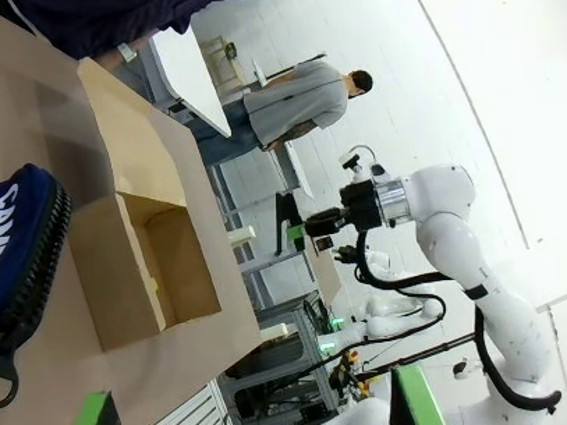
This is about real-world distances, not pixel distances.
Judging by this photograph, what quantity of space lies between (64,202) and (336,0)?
438.4cm

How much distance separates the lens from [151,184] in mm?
705

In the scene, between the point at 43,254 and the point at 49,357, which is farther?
the point at 49,357

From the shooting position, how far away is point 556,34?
3.815 metres

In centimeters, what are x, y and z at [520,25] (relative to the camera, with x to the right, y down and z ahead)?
(208.1, -164.5, 389.7)

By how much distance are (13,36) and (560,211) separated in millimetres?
4192

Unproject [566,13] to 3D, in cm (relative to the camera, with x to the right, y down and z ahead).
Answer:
(253.7, -179.8, 379.0)

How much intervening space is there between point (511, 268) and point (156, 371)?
3.861 m

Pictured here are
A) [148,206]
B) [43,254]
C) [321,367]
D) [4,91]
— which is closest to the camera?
[43,254]

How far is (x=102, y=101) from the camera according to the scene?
648 mm

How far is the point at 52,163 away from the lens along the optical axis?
0.619 meters

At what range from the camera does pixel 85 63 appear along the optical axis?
2.075ft

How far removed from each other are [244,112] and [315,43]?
165.6cm

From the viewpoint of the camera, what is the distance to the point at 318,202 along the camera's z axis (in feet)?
14.067

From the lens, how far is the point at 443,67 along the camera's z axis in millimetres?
4071

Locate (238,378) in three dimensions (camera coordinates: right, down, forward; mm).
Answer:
(-247, 944, 2767)

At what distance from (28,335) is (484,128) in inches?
164.23

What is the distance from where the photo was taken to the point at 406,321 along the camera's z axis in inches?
101.34

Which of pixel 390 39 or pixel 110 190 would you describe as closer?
pixel 110 190

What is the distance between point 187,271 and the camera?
0.812m

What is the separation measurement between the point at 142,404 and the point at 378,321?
6.713 ft

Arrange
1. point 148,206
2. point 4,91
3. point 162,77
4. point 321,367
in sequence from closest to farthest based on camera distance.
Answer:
point 4,91 → point 148,206 → point 162,77 → point 321,367

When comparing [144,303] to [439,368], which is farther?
[439,368]
